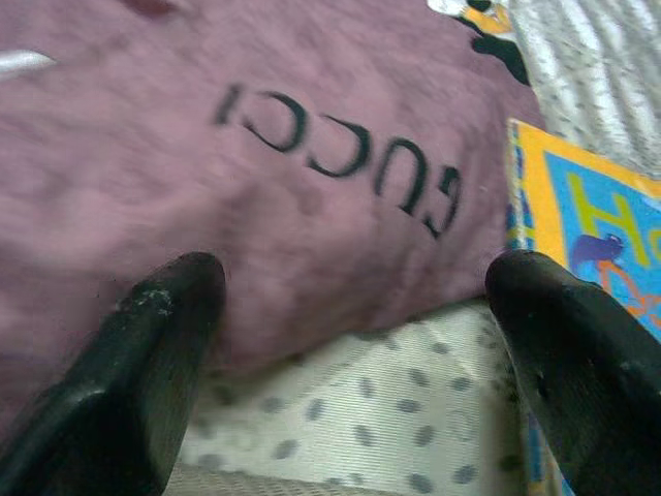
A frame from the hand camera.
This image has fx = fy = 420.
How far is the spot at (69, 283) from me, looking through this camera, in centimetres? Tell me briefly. Close to 8.4 cm.
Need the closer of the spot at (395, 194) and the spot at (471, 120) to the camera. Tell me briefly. Should be the spot at (395, 194).
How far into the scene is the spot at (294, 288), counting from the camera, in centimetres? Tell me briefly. Looks like 11.1 cm.
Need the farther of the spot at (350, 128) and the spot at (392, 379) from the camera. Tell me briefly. The spot at (392, 379) is further away.
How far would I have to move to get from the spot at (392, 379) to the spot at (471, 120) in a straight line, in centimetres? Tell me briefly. Roughly 9.8 cm.
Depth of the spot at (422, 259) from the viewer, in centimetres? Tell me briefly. Roughly 13.8 cm from the viewpoint.
